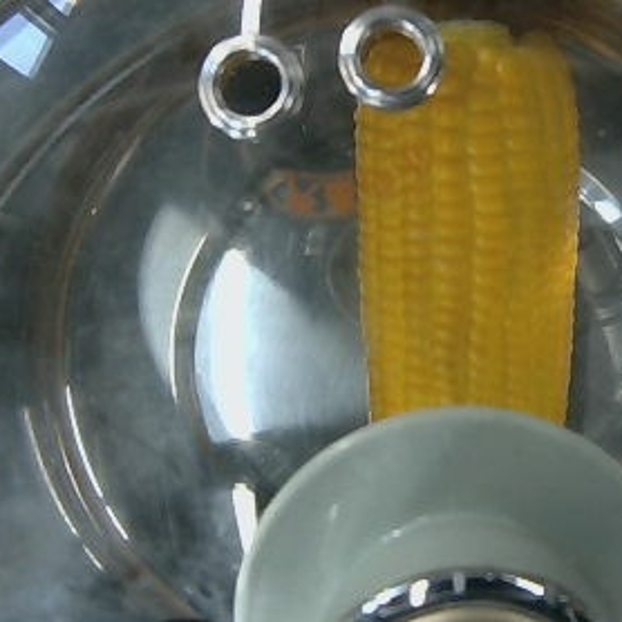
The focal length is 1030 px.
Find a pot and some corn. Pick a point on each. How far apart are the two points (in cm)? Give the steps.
Pot: pixel (74, 341), depth ≈ 23.0 cm
Corn: pixel (468, 177), depth ≈ 21.5 cm
Offset across the image ≈ 9.4 cm
Depth offset = 23.0 − 21.5 = 1.5 cm
Total distance = √(offset across the image² + depth offset²) = √(9.4² + 1.5²) = 9.5 cm
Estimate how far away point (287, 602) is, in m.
0.154
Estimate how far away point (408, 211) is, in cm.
22.1
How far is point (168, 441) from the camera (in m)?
0.252
